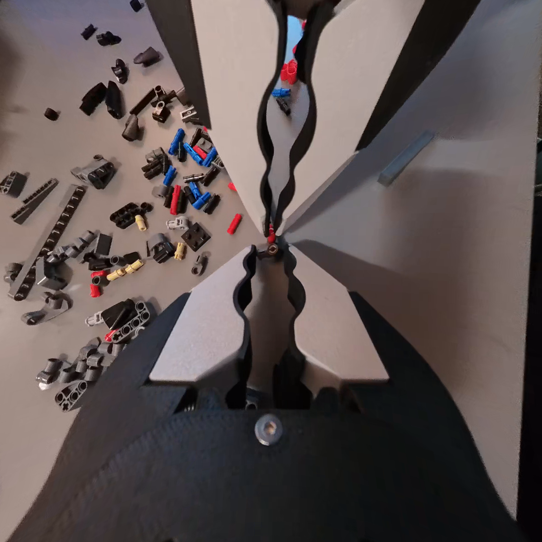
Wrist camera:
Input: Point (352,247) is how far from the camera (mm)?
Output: roughly 147 mm
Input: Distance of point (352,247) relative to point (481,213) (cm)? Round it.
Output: roughly 8 cm
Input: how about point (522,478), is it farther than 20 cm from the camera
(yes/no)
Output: no
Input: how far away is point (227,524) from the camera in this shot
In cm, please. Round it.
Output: roughly 4 cm
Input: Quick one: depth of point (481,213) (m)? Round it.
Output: roughly 0.14 m
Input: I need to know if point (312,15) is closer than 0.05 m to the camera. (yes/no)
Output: no
